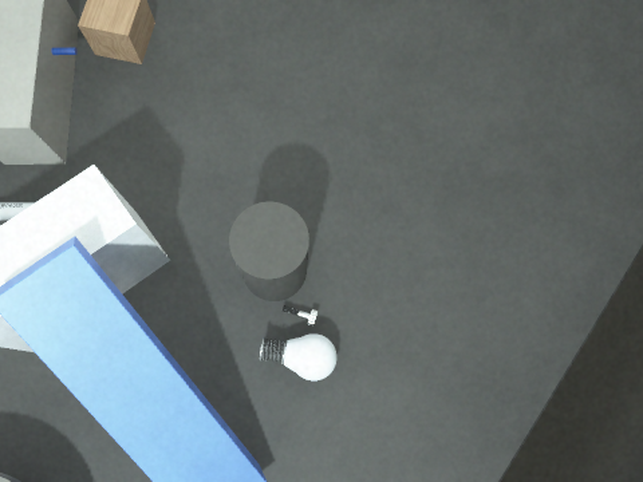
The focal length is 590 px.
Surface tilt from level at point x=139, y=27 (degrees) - 90°
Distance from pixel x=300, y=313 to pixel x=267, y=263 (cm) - 8.4 cm
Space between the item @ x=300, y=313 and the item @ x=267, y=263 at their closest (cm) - 0.4 cm
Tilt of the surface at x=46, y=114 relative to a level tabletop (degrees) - 90°
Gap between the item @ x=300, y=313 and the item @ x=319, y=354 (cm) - 0.8 cm
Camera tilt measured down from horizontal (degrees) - 75°
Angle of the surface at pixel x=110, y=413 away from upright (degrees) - 58°
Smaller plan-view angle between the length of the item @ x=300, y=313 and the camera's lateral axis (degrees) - 18°
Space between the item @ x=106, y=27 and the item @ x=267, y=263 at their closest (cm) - 17.9 cm
